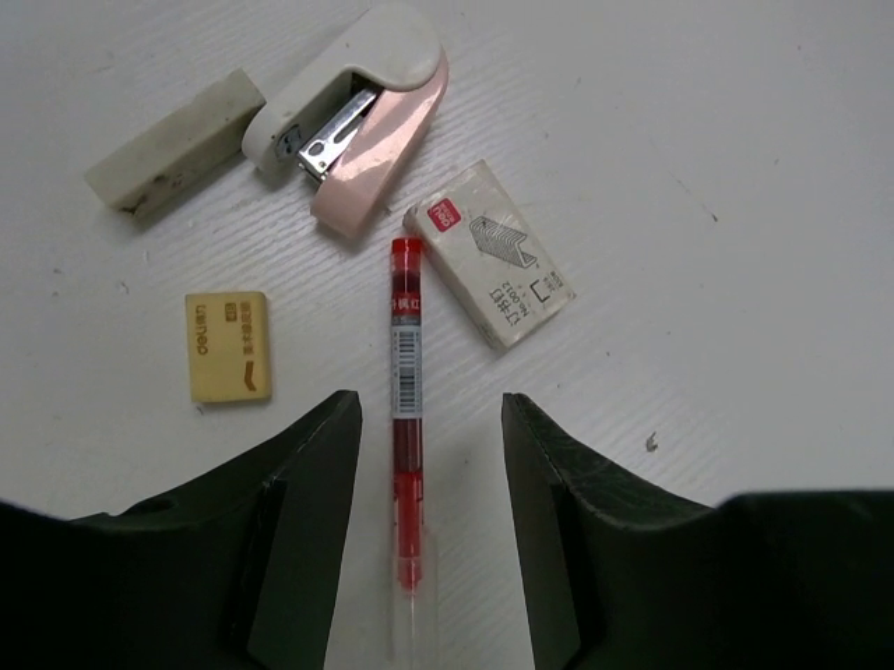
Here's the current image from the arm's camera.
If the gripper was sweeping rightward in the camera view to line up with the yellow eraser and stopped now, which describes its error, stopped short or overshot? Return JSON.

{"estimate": "overshot"}

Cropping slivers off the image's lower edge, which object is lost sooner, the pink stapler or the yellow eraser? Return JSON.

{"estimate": "the yellow eraser"}

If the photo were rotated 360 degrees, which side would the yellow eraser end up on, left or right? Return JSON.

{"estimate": "left"}

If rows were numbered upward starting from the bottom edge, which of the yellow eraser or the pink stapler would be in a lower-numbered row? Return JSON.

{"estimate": "the yellow eraser"}

